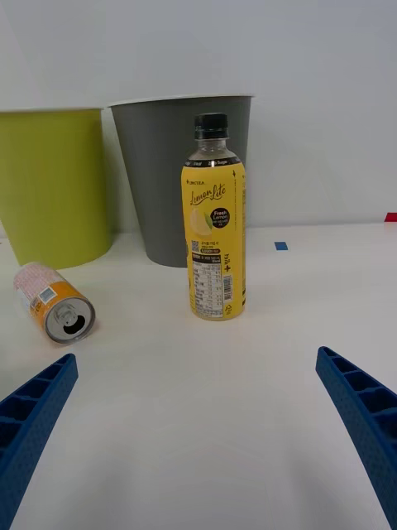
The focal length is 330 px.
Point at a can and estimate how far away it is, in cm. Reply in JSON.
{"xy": [55, 301], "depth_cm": 31.9}
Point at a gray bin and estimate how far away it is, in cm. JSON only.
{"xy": [161, 178], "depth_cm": 42.6}
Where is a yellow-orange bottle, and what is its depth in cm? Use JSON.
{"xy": [213, 228], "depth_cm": 30.7}
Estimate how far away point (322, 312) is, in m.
0.360
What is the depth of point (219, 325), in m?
0.350
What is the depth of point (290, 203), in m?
0.620
